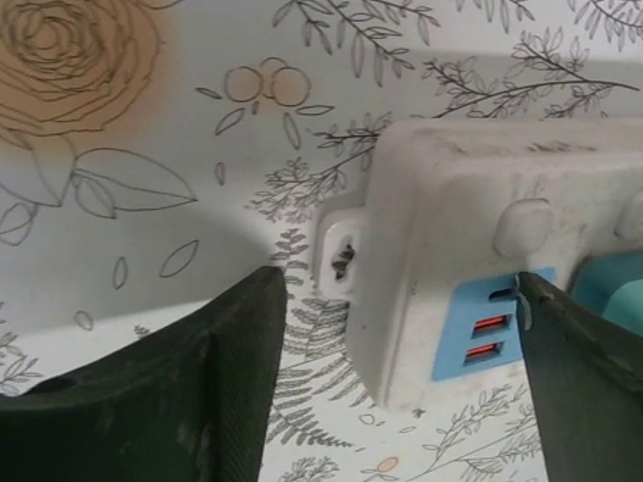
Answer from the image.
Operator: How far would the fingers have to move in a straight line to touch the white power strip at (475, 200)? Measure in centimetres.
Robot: 3
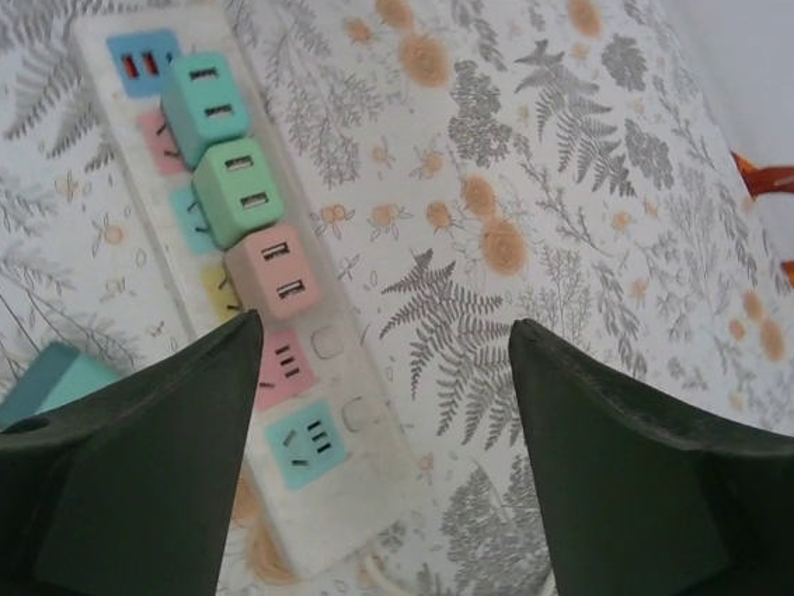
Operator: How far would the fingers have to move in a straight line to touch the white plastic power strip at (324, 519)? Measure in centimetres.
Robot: 17
